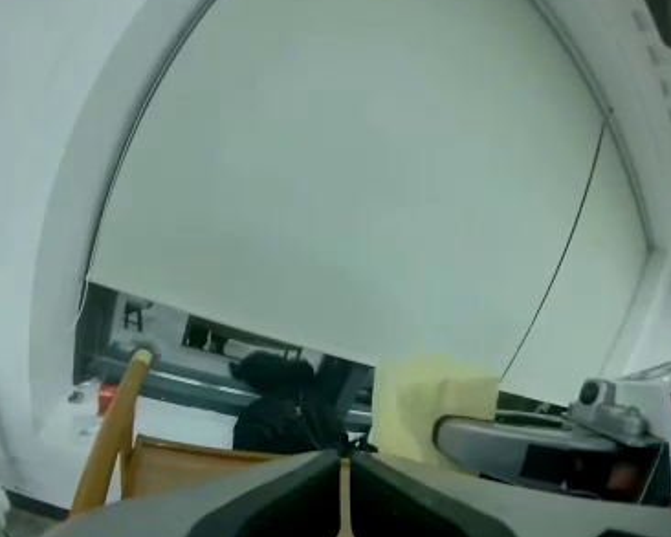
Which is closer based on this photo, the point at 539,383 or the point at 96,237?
the point at 96,237

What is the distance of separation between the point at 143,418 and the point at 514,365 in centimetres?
160.3

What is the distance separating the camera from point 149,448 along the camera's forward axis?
1.039 feet

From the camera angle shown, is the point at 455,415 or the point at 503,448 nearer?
the point at 503,448

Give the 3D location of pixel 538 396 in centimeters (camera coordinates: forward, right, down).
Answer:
(140.0, 131.0, 77.7)

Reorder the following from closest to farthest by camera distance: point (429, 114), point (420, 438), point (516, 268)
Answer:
point (420, 438) → point (429, 114) → point (516, 268)

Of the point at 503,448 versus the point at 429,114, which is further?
the point at 429,114

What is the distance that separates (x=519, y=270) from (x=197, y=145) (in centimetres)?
123.9

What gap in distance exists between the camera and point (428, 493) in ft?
0.197

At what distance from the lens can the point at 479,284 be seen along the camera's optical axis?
3.261ft

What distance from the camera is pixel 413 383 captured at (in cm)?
15.5

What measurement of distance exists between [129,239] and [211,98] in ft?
1.292

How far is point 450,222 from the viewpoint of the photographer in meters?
0.897

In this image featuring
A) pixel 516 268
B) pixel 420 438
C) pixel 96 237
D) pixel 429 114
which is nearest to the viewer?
pixel 420 438

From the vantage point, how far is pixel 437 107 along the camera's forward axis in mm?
813

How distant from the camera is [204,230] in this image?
2.175ft

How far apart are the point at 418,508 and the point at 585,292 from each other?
1987 millimetres

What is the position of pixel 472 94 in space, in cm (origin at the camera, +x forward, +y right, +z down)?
(84.6, 45.5, -61.5)

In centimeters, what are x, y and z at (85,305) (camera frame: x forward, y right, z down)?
(60.9, -68.3, 7.1)

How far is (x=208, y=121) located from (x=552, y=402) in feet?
7.980

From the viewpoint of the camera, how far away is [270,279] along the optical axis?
2.414 feet

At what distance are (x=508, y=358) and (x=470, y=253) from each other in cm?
64.6

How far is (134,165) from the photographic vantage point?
582mm
